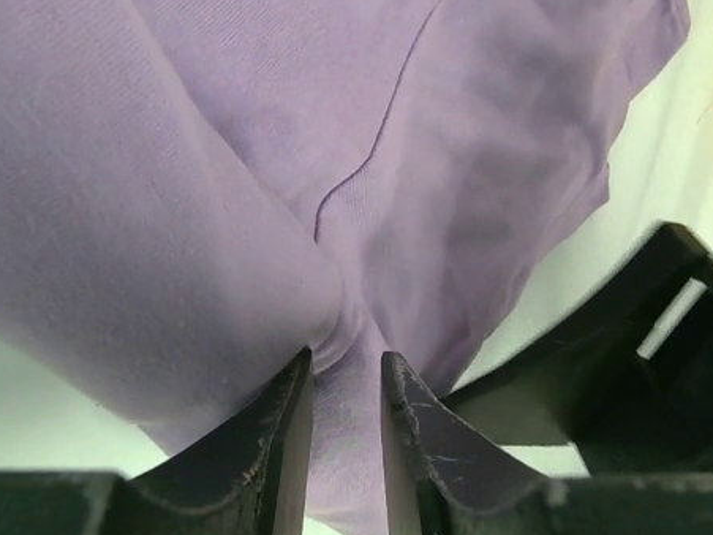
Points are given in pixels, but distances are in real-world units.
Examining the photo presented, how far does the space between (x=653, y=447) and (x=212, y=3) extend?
0.654 ft

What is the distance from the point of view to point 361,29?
0.527ft

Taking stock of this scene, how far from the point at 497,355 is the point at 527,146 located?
0.11 meters

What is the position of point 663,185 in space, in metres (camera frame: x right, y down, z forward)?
(0.203, -0.054, 0.412)

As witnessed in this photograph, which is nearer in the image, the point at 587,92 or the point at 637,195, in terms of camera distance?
the point at 587,92

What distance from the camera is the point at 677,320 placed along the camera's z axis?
22.0 centimetres

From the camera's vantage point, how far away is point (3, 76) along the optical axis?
0.10 meters

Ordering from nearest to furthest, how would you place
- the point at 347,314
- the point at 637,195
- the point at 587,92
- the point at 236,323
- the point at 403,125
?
the point at 236,323, the point at 347,314, the point at 403,125, the point at 587,92, the point at 637,195

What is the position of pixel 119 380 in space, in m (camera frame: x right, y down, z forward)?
(-0.048, 0.023, 0.124)

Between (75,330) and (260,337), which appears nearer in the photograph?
(75,330)

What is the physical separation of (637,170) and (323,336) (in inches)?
11.28

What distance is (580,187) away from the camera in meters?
0.29

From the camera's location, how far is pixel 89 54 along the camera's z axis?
0.346 feet

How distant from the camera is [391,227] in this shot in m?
0.19

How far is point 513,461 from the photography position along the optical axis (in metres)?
0.08

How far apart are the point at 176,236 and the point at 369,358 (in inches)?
2.64

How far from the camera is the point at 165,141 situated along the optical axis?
120mm

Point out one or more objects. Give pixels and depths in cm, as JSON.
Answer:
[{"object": "t-shirt", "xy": [234, 114], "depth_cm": 13.8}]
